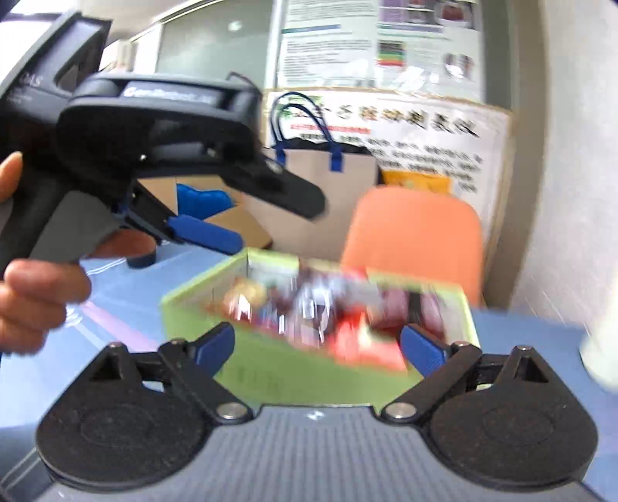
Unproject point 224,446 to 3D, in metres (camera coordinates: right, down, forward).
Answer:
(-0.018, 0.035, 0.045)

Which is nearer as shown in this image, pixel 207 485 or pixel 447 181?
pixel 207 485

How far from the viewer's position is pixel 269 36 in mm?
1063

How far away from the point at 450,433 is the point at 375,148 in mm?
1135

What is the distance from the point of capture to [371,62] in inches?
36.51

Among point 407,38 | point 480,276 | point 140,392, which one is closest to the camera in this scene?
point 140,392

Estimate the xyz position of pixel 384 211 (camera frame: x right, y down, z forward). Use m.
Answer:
(0.181, -0.135, 0.752)

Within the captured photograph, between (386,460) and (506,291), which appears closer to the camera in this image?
(386,460)

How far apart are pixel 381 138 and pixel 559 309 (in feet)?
2.863

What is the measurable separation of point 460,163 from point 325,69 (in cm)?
66.6

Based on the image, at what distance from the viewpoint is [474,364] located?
7.7cm

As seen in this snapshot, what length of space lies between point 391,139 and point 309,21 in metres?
0.672

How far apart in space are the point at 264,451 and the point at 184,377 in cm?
3.5

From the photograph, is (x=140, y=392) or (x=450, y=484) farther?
(x=140, y=392)

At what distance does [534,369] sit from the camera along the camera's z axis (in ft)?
0.223

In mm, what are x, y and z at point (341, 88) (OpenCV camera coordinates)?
(100, -703, 1014)

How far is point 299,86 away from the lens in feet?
3.512

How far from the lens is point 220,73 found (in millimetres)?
1224

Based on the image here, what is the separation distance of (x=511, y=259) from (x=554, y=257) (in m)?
0.339

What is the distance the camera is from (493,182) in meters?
0.935

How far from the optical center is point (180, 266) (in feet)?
1.609

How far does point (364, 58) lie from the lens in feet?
3.059

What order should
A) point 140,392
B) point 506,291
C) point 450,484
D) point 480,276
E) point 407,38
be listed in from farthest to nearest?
point 506,291, point 407,38, point 480,276, point 140,392, point 450,484
